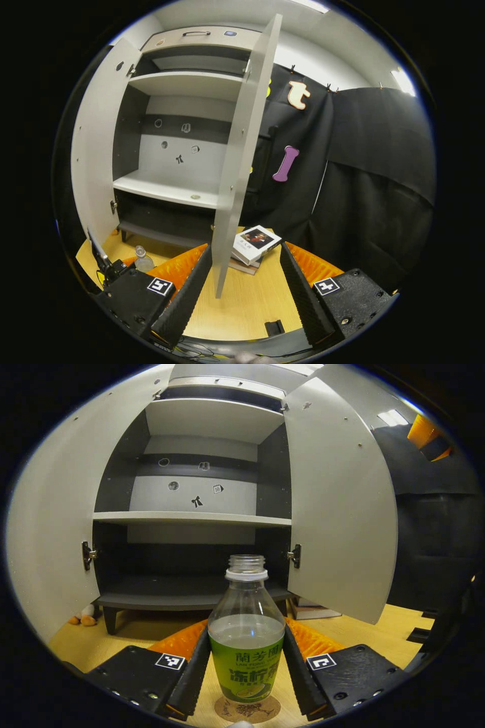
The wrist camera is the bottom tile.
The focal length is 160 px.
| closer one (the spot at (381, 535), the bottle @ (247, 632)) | bottle @ (247, 632) |
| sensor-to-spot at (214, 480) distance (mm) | 567 |
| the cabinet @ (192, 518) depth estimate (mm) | 290 |
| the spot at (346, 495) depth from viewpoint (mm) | 225 |
